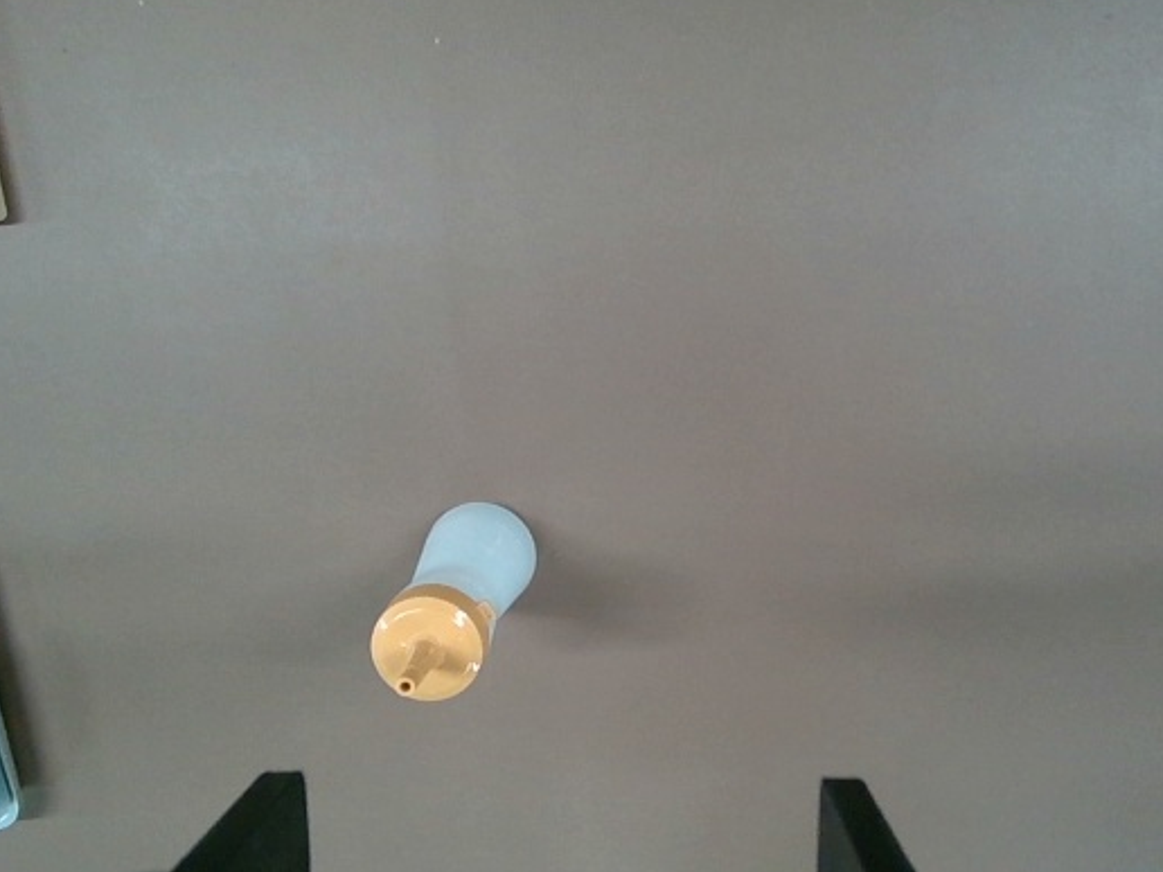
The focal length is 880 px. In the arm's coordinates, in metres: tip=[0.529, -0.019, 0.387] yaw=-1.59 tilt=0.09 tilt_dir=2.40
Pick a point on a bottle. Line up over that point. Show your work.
Bottle: pixel (478, 553)
Where the gripper would land: (641, 460)
Gap right in the picture ≈ -0.088 m
Gap up in the picture ≈ -0.040 m
Picture right, in the arm's axes = (cos(yaw), sin(yaw)) = (cos(-1.59), sin(-1.59)) = (-0.019, -1.000)
Picture up, in the arm's axes = (-sin(yaw), cos(yaw)) = (1.000, -0.019)
Move = gap right * picture right + gap up * picture up = -0.088 * (-0.019, -1.000) + (-0.040) * (1.000, -0.019) = (-0.038, 0.089) m
Target = tip + move = (0.529, -0.019) + (-0.038, 0.089) = (0.491, 0.070) m
Length of the move = sqrt((-0.038)^2 + 0.089^2) = 0.097 m
Lined up before the move (within 0.02 m)? 0.097 >= 0.02, so no
